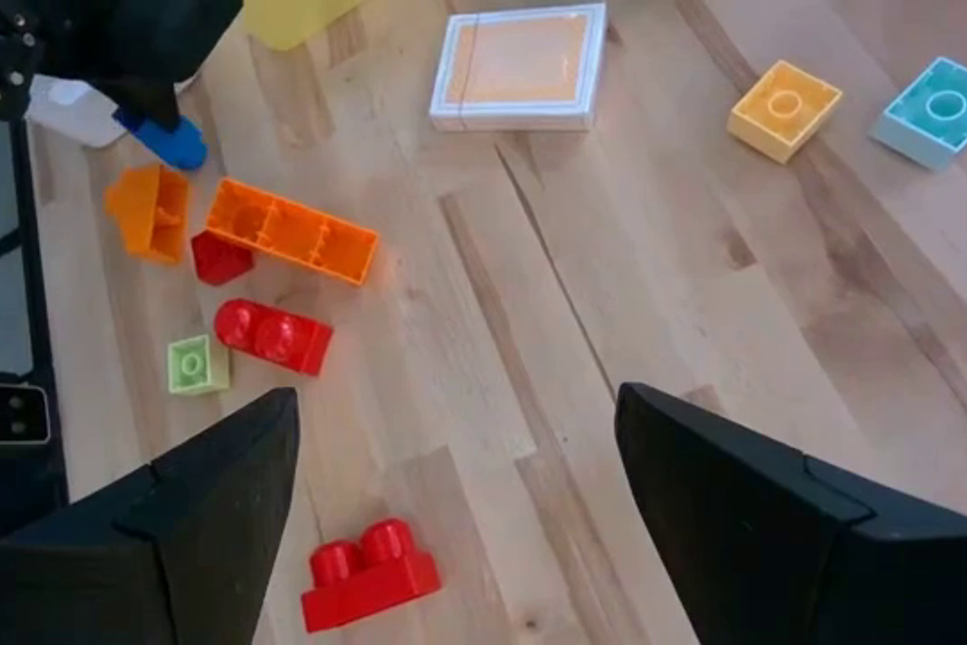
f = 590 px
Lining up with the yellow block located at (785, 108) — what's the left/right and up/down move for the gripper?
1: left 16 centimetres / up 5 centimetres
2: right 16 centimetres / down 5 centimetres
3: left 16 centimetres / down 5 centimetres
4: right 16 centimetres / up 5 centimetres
4
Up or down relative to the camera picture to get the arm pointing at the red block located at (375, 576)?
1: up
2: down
2
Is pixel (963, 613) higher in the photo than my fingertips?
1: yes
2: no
2
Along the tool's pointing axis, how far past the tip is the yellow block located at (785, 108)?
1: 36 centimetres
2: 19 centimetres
2
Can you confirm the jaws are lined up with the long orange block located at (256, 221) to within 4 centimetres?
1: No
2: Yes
1
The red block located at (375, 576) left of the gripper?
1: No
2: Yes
2
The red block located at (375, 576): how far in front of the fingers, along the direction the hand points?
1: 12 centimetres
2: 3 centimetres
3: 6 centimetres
1
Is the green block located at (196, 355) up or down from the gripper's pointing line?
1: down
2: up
1
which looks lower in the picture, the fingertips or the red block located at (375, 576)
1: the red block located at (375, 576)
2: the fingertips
1
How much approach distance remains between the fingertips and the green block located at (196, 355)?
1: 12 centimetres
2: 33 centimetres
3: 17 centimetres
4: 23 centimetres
4
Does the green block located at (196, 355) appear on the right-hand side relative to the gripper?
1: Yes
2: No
2
